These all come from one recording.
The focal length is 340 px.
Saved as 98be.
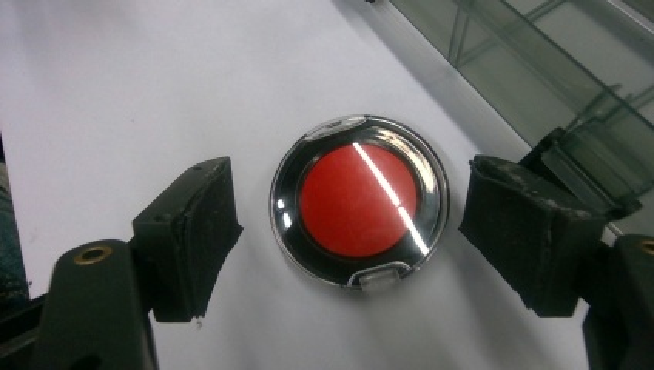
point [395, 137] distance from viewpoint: 4.7 in.
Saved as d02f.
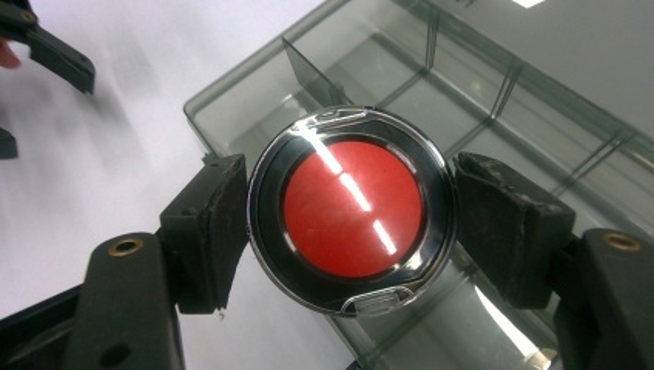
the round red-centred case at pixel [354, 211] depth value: 3.4 in.
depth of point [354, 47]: 8.6 in.
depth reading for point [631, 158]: 6.2 in.
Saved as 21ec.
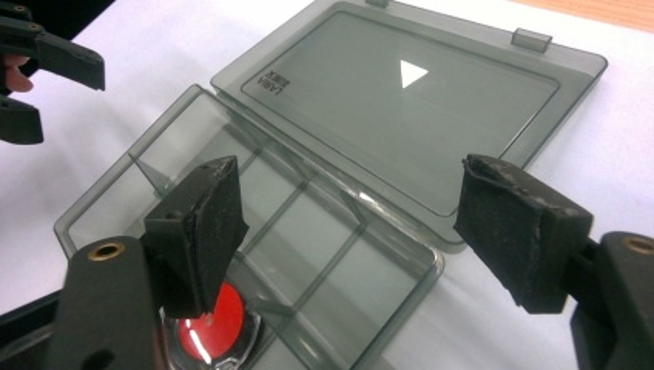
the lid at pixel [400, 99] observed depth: 8.5 in.
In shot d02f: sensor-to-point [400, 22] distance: 8.6 in.
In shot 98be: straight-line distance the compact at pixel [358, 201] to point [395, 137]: 1.0 in.
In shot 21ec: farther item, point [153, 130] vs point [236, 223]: Point [153, 130].
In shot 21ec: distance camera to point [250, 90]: 10.6 in.
